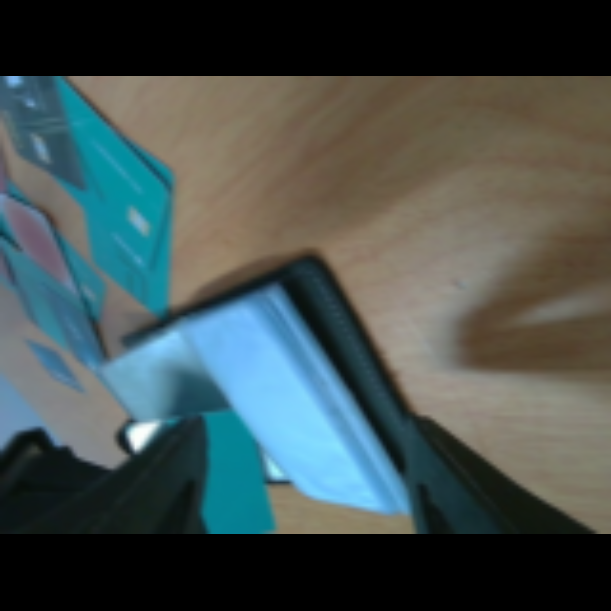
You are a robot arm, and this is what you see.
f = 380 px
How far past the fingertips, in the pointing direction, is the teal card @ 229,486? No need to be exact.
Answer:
Roughly 48 mm.
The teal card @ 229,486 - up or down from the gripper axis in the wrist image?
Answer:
Down.
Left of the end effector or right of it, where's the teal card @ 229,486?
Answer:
Left.
